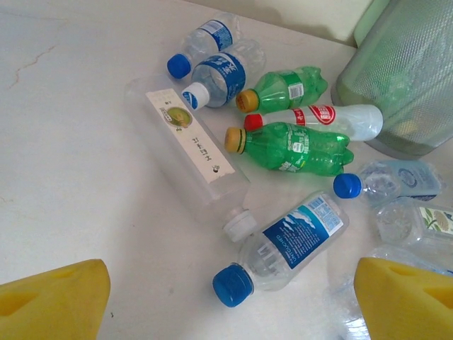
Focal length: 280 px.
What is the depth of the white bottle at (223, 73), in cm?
36.9
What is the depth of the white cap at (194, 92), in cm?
34.7
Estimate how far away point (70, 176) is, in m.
0.28
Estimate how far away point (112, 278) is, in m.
0.24
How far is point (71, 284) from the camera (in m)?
0.07
